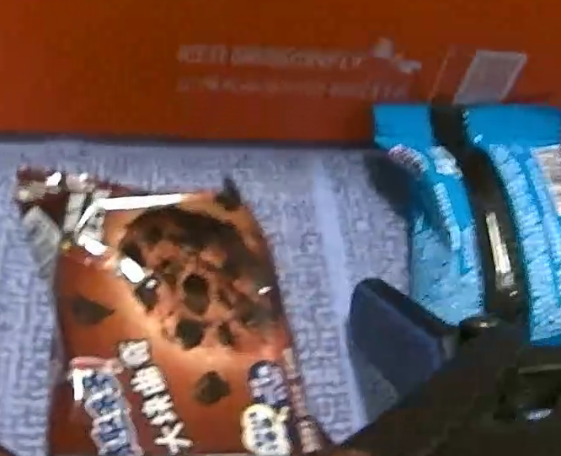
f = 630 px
Operator: Estimate the camera's range to the spot at [338, 229]. Reply in plain English.
Robot: The spot at [338, 229] has a depth from the camera of 7.4 inches.
Operator: Estimate the camera's range to the spot at [107, 201]. Reply in plain English.
Robot: The spot at [107, 201] has a depth from the camera of 5.9 inches.
Operator: Estimate the camera's range to the spot at [63, 373]. Reply in plain English.
Robot: The spot at [63, 373] has a depth from the camera of 5.0 inches.
Operator: Estimate the camera's range to the spot at [325, 352]. Reply in plain English.
Robot: The spot at [325, 352] has a depth from the camera of 6.4 inches.
